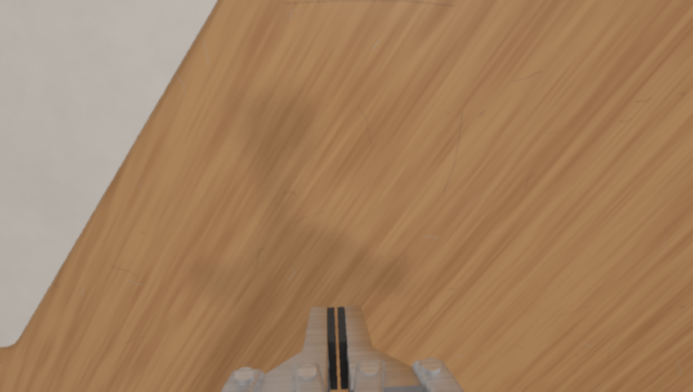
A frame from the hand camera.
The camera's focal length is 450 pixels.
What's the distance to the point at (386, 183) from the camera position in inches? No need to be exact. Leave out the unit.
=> 10
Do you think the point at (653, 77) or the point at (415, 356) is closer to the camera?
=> point at (653, 77)
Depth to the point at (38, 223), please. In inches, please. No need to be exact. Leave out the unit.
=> 10
